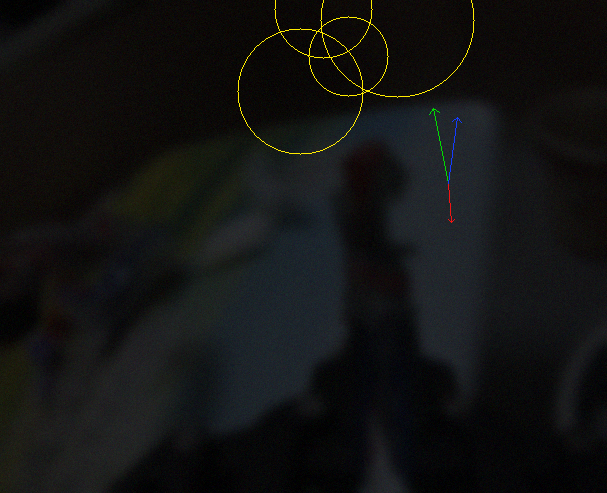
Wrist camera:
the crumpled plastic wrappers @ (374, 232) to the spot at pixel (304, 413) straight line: 2.7 in
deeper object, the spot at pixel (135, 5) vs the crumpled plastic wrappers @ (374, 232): The spot at pixel (135, 5)
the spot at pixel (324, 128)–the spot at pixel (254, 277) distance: 9.2 in
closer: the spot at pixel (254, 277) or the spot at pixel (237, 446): The spot at pixel (237, 446)
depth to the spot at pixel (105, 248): 7.9 in
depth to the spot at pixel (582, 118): 25.2 in
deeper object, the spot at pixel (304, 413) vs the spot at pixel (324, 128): The spot at pixel (324, 128)
